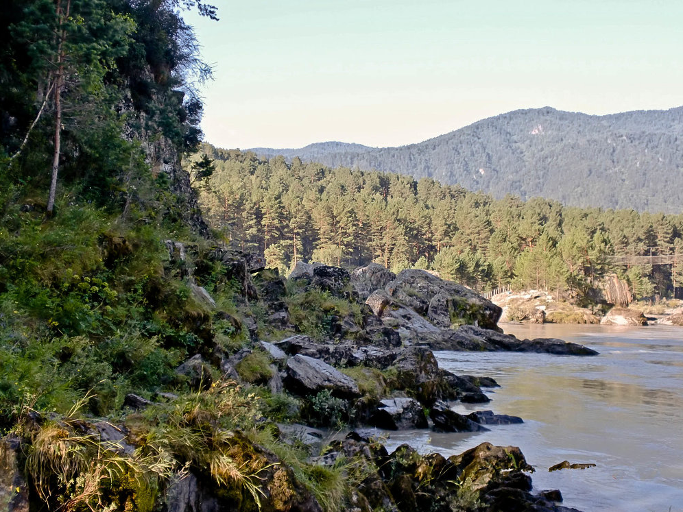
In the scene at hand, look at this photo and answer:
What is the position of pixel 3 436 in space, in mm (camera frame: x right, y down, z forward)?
(-2575, 1381, 4690)

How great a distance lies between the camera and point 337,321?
72.9 ft

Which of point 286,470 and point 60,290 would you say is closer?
point 286,470

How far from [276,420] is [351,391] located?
9.18 feet

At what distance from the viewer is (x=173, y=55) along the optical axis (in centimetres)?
2292

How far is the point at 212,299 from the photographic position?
43.3ft

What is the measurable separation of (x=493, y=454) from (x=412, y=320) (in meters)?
29.1

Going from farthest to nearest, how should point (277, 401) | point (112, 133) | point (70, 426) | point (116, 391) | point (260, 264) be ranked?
point (260, 264) → point (112, 133) → point (277, 401) → point (116, 391) → point (70, 426)

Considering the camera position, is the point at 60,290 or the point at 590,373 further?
the point at 590,373

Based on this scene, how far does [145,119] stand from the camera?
1951 cm

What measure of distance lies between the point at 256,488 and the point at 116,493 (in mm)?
1228

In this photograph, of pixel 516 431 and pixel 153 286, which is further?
pixel 516 431

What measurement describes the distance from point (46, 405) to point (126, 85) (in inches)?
618

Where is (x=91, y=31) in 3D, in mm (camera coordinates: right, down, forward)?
(-5100, -4575, 12504)

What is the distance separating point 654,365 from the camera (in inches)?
1087

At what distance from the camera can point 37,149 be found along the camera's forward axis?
39.9 feet

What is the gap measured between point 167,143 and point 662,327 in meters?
60.6

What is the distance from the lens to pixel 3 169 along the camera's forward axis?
1073cm

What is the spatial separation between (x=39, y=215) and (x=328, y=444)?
6.24 m

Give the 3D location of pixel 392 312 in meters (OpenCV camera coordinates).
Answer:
(3.07, 3.42, 36.92)

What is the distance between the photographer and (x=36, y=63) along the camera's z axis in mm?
11198

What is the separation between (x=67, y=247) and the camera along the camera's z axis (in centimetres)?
940

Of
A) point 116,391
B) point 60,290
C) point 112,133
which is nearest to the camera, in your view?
point 116,391
